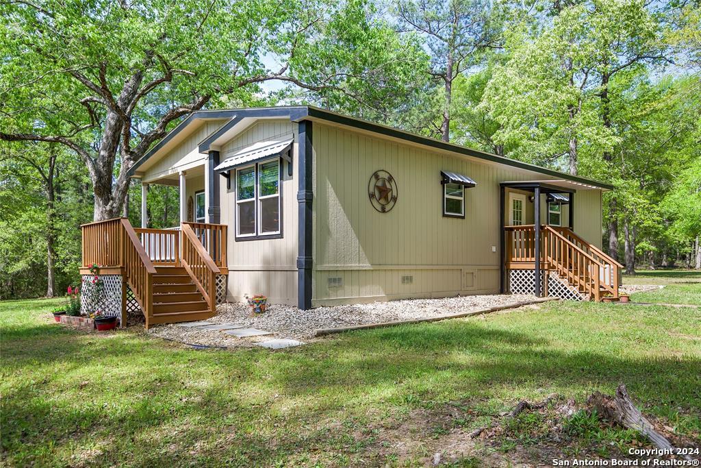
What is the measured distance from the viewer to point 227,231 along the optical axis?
1008 centimetres

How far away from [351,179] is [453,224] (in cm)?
330

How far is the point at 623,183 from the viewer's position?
19484 mm

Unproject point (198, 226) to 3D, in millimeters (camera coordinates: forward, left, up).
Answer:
(9320, 2957, 146)

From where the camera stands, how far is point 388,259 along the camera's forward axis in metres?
9.56

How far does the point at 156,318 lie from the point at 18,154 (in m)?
14.6

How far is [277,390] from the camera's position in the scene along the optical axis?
3.90 metres

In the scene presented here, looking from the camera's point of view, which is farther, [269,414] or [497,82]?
[497,82]

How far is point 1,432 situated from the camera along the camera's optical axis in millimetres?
3127

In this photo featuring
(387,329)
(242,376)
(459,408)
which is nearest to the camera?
(459,408)

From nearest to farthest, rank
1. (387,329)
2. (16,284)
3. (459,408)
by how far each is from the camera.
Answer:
(459,408) < (387,329) < (16,284)

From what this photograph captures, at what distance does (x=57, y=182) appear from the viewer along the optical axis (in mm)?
21359

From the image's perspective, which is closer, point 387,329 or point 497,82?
point 387,329

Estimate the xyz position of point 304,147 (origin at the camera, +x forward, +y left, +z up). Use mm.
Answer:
(8211, 779, 1475)

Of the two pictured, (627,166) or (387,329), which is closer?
(387,329)

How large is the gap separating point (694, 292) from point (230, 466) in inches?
534

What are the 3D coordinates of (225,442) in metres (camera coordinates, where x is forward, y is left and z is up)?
(2.91, 0.76, -1.27)

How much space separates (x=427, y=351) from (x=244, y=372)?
6.59 ft

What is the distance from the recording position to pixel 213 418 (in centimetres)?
333

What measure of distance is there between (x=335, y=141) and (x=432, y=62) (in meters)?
19.4

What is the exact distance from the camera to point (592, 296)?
1038cm

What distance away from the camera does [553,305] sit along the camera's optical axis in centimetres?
966

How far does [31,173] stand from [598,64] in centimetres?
2438
